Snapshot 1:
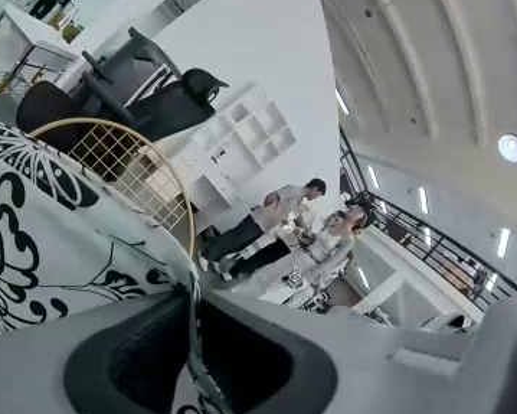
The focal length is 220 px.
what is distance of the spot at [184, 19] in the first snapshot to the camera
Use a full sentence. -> The range from the camera to the spot at [184, 19] in the first snapshot is 2.06 m.
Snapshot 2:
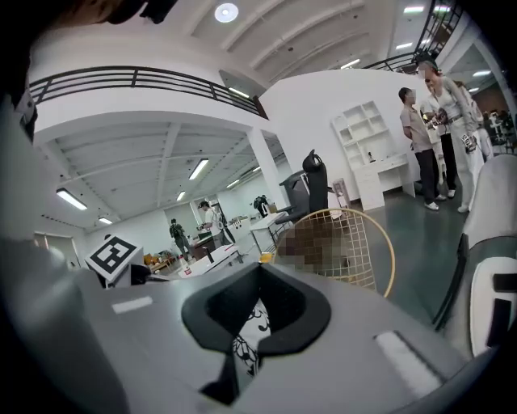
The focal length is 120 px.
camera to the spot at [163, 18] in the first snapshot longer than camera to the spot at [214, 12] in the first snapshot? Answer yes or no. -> Yes.
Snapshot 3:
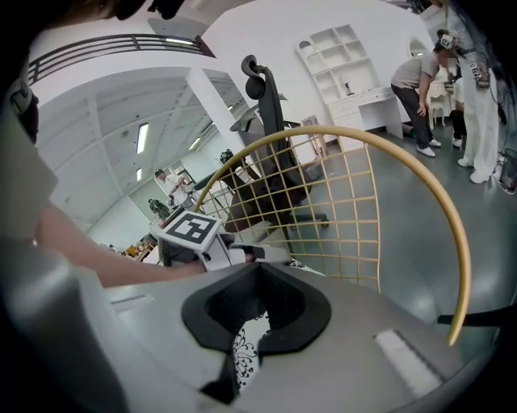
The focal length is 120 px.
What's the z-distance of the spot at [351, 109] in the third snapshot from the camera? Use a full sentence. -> Measured from the camera, the spot at [351, 109] in the third snapshot is 1.09 m away.
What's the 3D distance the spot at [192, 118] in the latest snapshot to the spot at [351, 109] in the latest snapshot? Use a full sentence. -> The spot at [351, 109] in the latest snapshot lies at a distance from the spot at [192, 118] in the latest snapshot of about 4.34 m.
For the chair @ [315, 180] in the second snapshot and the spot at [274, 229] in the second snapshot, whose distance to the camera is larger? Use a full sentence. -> For the chair @ [315, 180] in the second snapshot versus the spot at [274, 229] in the second snapshot, the deeper object is the spot at [274, 229] in the second snapshot.
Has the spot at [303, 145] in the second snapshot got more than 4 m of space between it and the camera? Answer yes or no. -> No.
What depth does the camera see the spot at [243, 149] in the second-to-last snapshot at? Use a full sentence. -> The spot at [243, 149] in the second-to-last snapshot lies at roughly 3.31 m from the camera.
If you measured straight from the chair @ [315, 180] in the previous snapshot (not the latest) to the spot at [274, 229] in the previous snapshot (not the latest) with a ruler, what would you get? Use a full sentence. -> The chair @ [315, 180] in the previous snapshot (not the latest) and the spot at [274, 229] in the previous snapshot (not the latest) sit about 1.22 m from each other.
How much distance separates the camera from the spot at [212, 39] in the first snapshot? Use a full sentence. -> Looking through the camera, the spot at [212, 39] in the first snapshot is about 2.28 m away.
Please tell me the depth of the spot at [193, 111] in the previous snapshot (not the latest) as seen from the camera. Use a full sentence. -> From the lens, the spot at [193, 111] in the previous snapshot (not the latest) is about 1.34 m away.
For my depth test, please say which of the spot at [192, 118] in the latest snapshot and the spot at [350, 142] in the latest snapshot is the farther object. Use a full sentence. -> For the spot at [192, 118] in the latest snapshot versus the spot at [350, 142] in the latest snapshot, the deeper object is the spot at [192, 118] in the latest snapshot.
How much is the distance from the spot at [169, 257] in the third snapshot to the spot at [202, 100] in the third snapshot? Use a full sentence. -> The direct distance between the spot at [169, 257] in the third snapshot and the spot at [202, 100] in the third snapshot works out to 2.27 m.
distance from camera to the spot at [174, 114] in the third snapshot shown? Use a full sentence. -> From where the picture was taken, the spot at [174, 114] in the third snapshot shown is about 2.30 m away.
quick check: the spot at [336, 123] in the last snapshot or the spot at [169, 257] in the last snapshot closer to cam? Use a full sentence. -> The nearer to the camera, of the spot at [336, 123] in the last snapshot and the spot at [169, 257] in the last snapshot, is the spot at [169, 257] in the last snapshot.
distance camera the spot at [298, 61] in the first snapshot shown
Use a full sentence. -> The spot at [298, 61] in the first snapshot shown is at a depth of 2.77 m.
